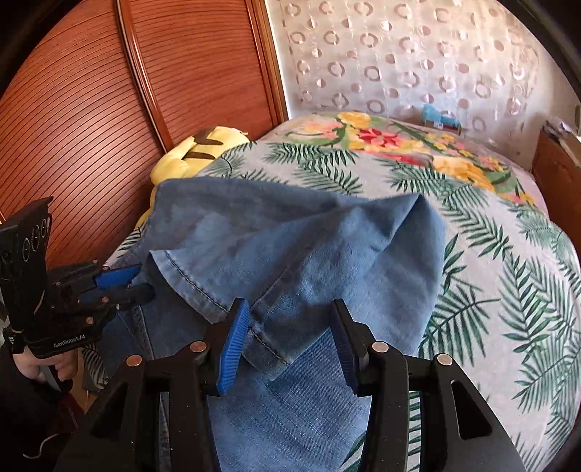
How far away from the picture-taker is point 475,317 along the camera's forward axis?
0.154 metres

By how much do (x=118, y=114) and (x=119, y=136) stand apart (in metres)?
0.079

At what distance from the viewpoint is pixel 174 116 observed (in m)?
0.654

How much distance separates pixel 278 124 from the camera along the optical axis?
1175 mm

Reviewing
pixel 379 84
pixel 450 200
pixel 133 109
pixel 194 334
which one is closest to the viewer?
pixel 194 334

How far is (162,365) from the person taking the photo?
2.67 inches

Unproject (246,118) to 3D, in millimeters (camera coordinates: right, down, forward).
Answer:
(-200, -639, 959)

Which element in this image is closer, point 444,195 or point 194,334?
point 194,334

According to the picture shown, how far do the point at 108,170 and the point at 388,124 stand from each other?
4.312 ft

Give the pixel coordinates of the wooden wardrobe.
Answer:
(108,90)

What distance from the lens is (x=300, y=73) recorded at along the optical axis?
62.51 inches

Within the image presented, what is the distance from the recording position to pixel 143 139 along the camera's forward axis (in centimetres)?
60.6

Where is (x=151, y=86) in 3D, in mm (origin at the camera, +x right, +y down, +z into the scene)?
(-459, -554, 517)

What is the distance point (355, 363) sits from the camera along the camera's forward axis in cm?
7.3

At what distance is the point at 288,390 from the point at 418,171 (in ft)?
1.166

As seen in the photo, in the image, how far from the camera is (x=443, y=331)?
0.156 m

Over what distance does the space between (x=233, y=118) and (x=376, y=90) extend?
1302 mm

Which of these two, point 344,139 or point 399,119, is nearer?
point 344,139
